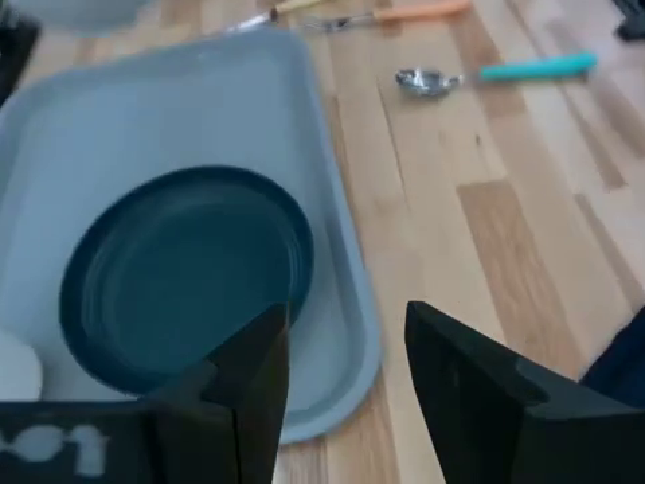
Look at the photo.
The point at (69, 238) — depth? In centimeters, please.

Approximately 38.4 centimeters.

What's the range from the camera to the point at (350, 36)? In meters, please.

I'd estimate 0.509 meters.

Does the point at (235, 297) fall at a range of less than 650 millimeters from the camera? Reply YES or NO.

YES

